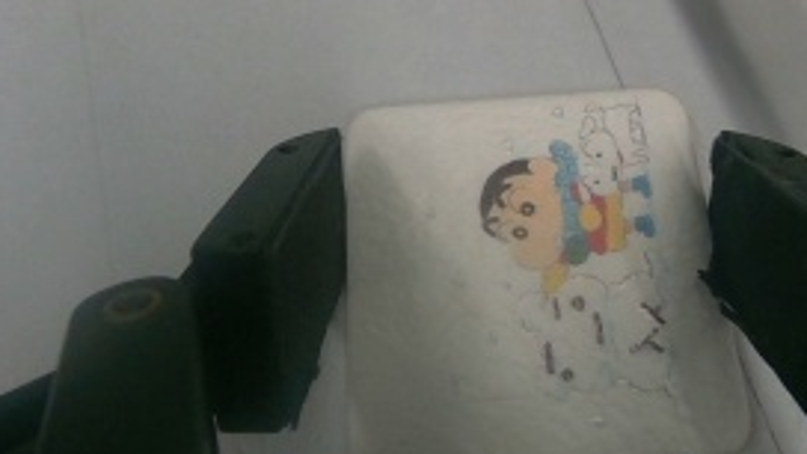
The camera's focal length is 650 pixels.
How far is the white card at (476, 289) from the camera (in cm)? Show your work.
True span ≈ 4.5 cm
Opposite edges: (349, 299), (695, 273)
Apparent span = √((695 − 349)² + (299 − 273)²) = 347 px
Depth = focal length × true span ÷ apparent span = 650 × 4.5 ÷ 347 = 8.4 cm
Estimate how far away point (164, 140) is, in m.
0.112
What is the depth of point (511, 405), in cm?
7.9
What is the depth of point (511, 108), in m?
0.091
